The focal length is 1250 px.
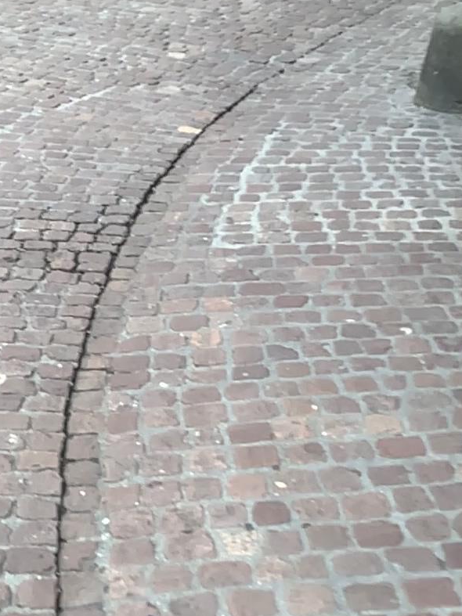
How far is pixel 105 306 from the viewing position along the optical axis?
3550mm

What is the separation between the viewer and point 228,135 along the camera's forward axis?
5025 mm

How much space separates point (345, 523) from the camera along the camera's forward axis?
2524mm

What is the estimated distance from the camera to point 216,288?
3646 mm

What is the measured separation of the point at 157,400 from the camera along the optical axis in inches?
119

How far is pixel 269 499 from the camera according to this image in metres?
2.61

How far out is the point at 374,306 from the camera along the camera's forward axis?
3494mm
